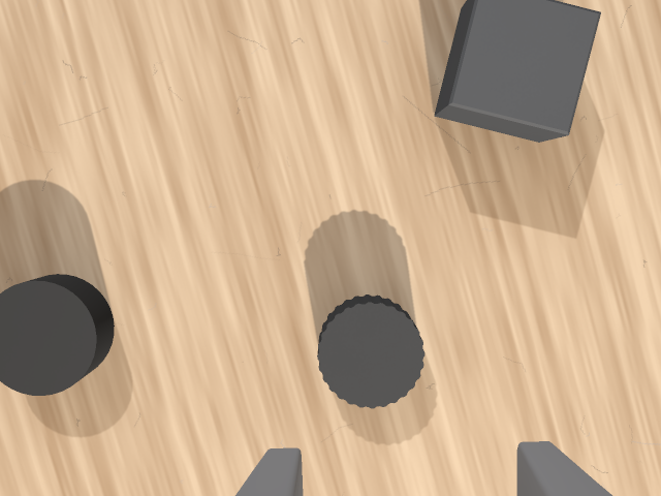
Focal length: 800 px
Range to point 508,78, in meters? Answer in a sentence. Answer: The distance from the camera to point 508,78 is 0.239 meters.
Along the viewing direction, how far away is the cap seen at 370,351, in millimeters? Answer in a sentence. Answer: The distance from the camera to the cap seen at 370,351 is 263 millimeters.
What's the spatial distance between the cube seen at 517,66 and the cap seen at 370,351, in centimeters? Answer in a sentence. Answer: Taking depth into account, the cube seen at 517,66 and the cap seen at 370,351 are 10.1 centimeters apart.
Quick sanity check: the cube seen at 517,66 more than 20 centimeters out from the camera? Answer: Yes.
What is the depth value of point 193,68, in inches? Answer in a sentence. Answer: From the viewpoint of this photo, point 193,68 is 10.9 inches away.
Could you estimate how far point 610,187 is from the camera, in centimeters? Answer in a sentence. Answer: The distance from the camera to point 610,187 is 27.9 centimeters.
